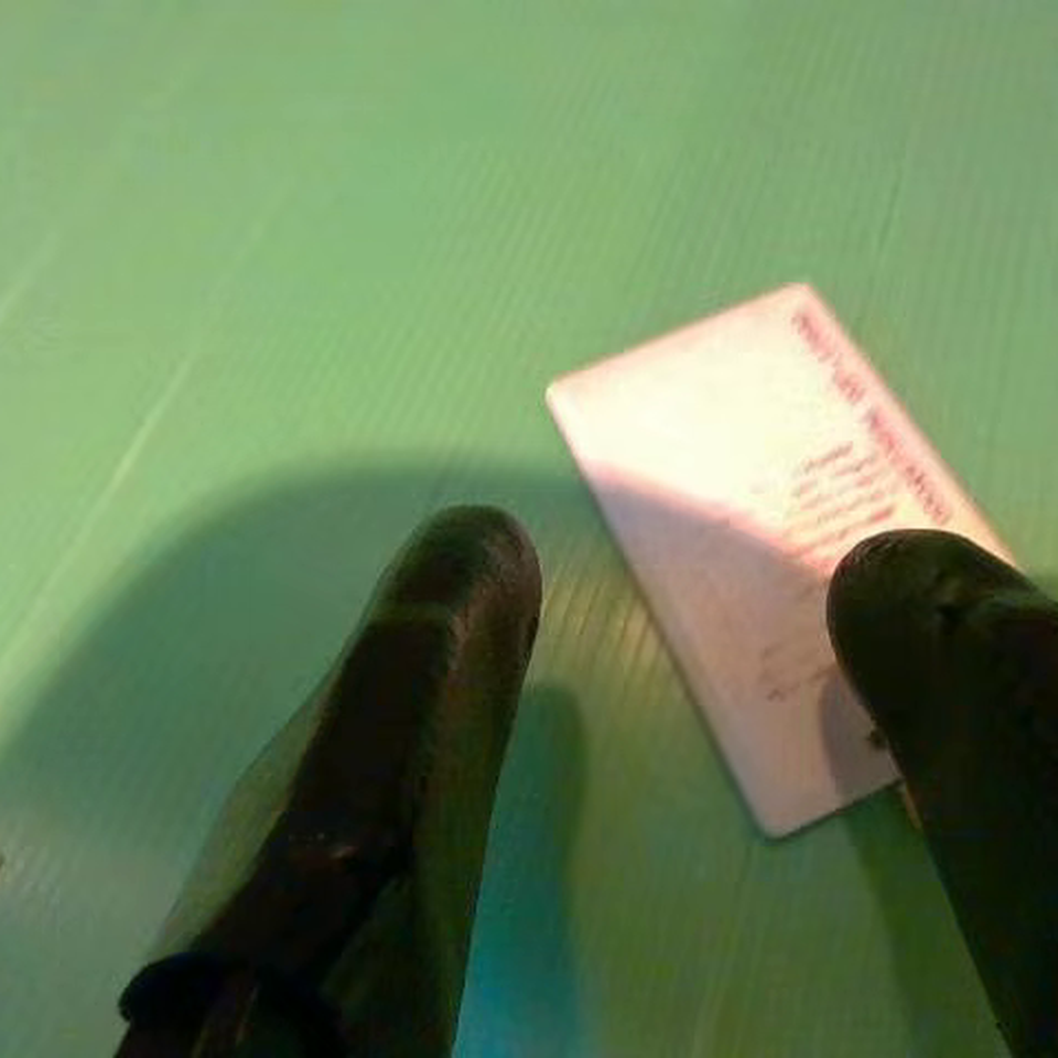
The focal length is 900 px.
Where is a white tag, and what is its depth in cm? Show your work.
Location: (743, 446)
Endpoints: (654, 616), (946, 470)
Span in the image = √((946 − 654)² + (616 − 470)²) = 326 px
Actual span ≈ 4.5 cm
Distance from the camera = focal length × actual span ÷ span in the image = 900 × 4.5 ÷ 326 = 12.4 cm
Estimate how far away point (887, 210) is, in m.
0.15
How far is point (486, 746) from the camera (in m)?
0.09
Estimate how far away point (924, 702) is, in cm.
8.8
